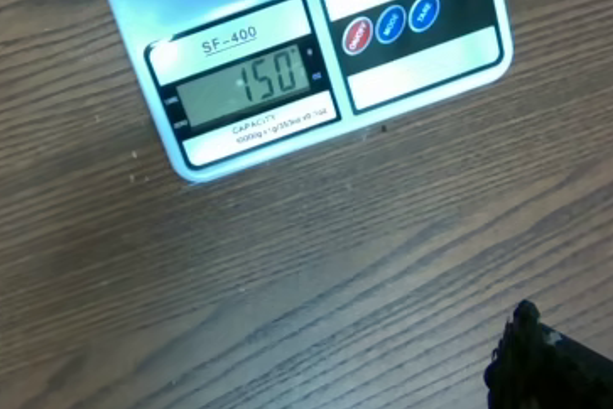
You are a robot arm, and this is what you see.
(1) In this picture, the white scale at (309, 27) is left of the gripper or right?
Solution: Right, no doubt.
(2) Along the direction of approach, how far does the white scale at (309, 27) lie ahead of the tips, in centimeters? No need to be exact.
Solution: About 15 centimeters, forward only.
